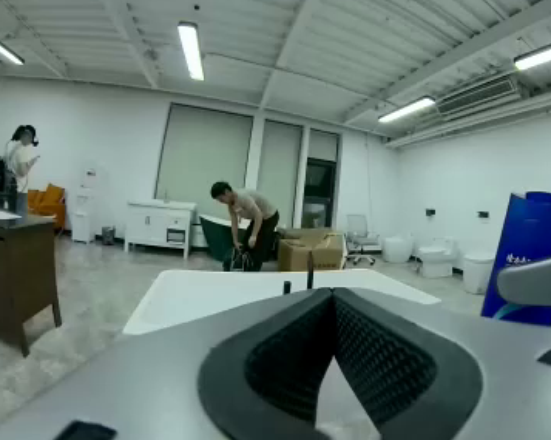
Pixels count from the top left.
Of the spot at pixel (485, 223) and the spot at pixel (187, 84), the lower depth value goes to the spot at pixel (485, 223).
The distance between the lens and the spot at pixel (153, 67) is 3.22 metres.
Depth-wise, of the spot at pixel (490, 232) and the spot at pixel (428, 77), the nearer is the spot at pixel (428, 77).
